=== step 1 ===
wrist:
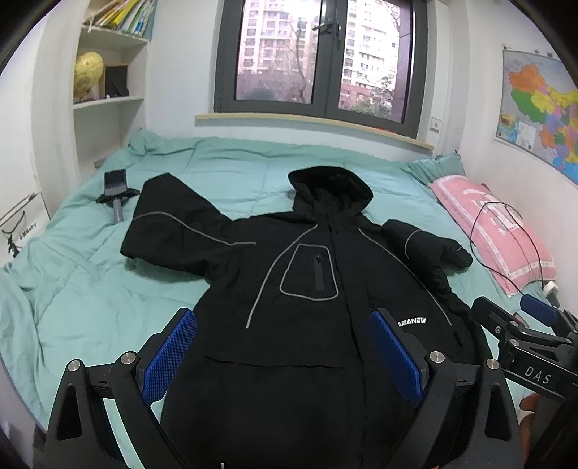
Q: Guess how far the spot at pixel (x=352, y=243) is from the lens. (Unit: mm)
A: 540
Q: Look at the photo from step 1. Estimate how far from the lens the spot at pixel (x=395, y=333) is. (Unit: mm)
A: 82
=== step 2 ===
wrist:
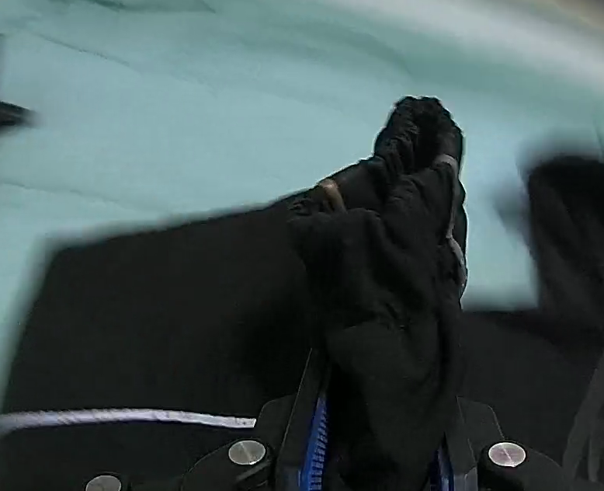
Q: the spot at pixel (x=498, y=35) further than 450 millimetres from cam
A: Yes
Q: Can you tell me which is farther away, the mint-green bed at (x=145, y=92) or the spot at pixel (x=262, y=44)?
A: spot at pixel (x=262, y=44)
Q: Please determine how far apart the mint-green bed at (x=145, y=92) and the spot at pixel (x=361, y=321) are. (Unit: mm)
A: 558
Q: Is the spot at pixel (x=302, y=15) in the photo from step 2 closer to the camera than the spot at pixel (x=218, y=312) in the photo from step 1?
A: No
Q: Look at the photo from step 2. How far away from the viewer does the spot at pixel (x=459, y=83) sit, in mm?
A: 764
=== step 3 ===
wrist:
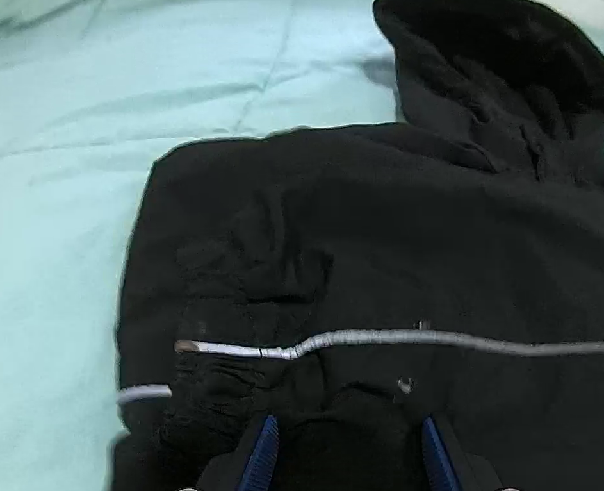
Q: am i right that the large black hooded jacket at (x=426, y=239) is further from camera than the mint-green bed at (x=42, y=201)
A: No
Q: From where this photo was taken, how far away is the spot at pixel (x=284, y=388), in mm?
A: 115
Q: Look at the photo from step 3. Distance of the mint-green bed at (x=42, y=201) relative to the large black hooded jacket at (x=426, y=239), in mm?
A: 249
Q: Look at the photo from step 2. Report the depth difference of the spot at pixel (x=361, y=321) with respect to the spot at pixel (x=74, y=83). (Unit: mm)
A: -463
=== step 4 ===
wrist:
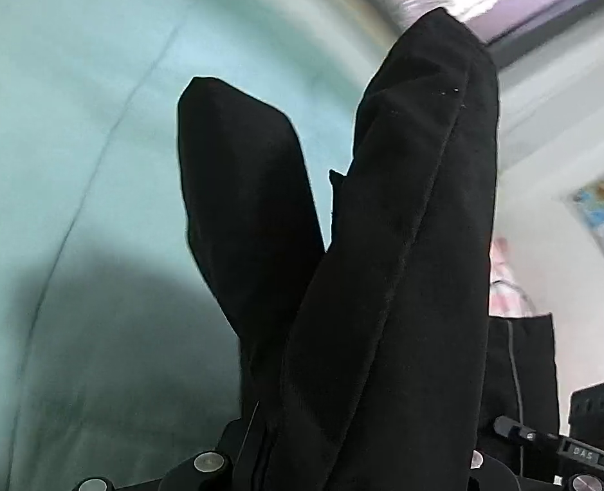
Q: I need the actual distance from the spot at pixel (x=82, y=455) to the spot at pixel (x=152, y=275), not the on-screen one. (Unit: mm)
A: 164
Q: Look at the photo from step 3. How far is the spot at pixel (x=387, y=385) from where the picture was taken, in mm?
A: 113
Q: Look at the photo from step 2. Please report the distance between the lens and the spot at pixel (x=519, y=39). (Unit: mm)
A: 798
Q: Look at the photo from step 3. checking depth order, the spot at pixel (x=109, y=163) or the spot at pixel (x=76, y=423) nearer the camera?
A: spot at pixel (x=76, y=423)
